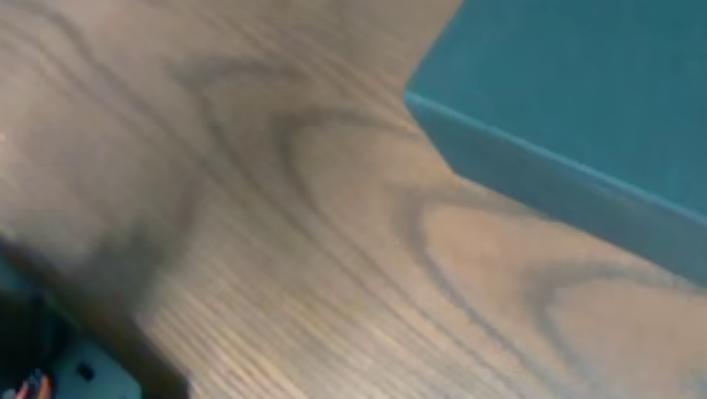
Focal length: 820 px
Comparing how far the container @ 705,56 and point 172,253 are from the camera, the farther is point 172,253.
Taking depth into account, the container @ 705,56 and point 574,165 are 2.9 in apart.
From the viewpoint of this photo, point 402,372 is 16.8 in away.
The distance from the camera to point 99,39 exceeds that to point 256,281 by 6.5 in.
